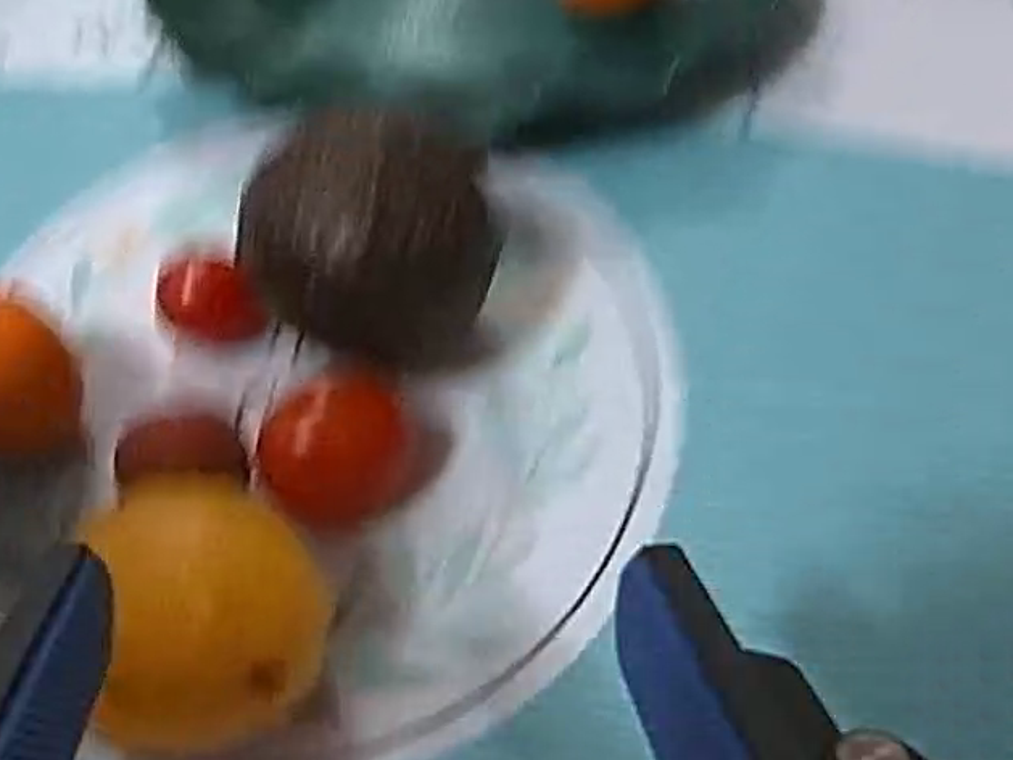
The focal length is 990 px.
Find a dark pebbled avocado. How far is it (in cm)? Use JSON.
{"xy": [363, 237], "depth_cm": 21.0}
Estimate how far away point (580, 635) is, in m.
0.195
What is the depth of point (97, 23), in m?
0.372
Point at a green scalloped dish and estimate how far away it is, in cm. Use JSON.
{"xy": [435, 5], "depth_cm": 32.9}
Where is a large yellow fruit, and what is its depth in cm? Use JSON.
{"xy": [219, 601], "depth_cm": 16.5}
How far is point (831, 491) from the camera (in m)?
0.203
